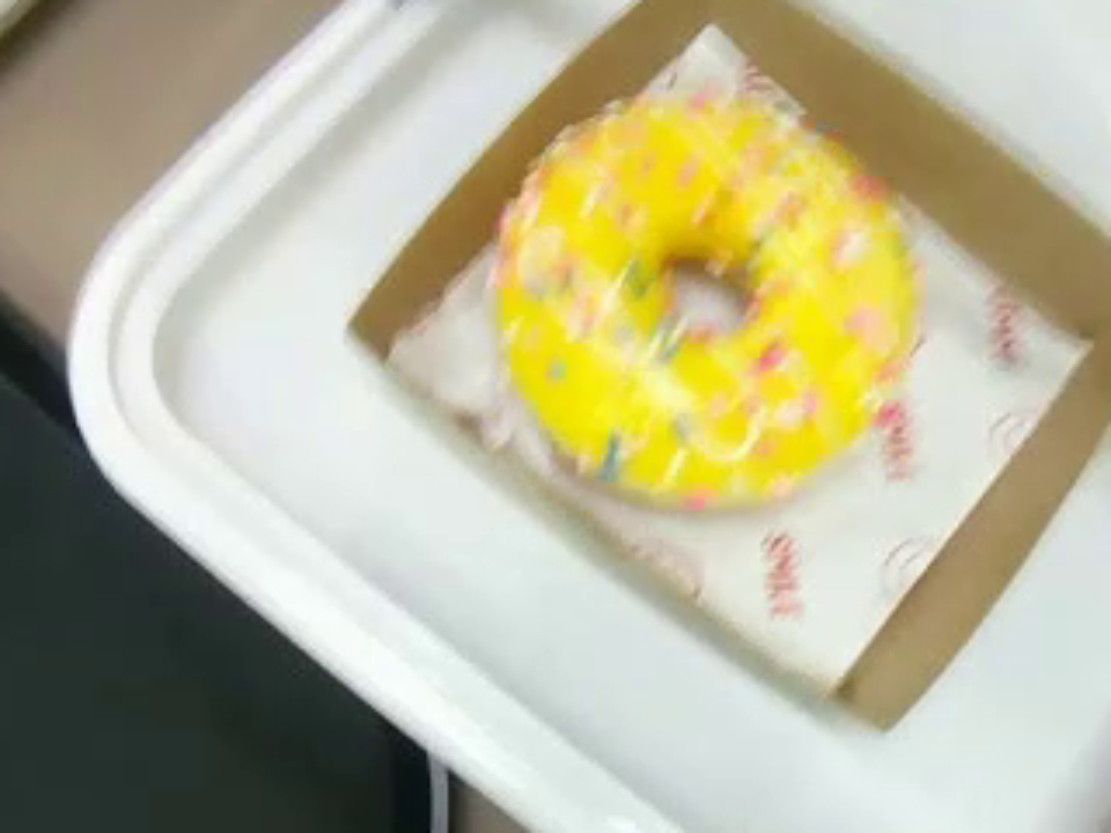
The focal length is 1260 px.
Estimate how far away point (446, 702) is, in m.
0.254
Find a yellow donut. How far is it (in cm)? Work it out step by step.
Location: (671, 407)
Edges: (498, 303), (914, 303)
Span in pixels = 914 - 498 = 416 px
Real span ≈ 9.0 cm
Depth = focal length × real span / span in pixels = 1260 × 9.0 / 416 = 27.3 cm
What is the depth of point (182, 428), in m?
0.258
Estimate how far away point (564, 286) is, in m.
0.254
